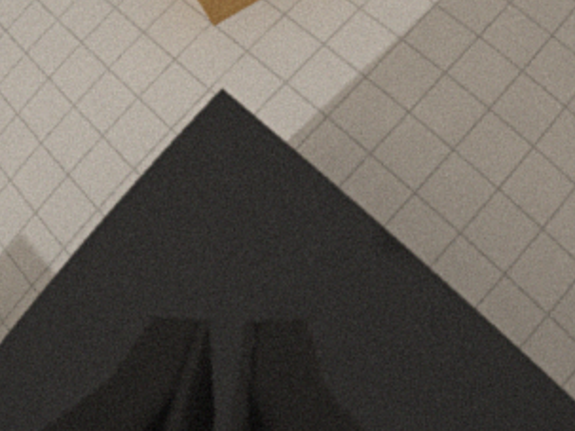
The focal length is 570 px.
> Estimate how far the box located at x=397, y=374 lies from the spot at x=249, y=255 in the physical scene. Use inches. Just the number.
1.7
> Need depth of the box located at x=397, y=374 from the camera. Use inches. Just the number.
4.8
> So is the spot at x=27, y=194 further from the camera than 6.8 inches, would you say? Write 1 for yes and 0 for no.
1
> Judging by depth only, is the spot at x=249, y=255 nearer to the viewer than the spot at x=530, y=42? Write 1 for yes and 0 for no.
1
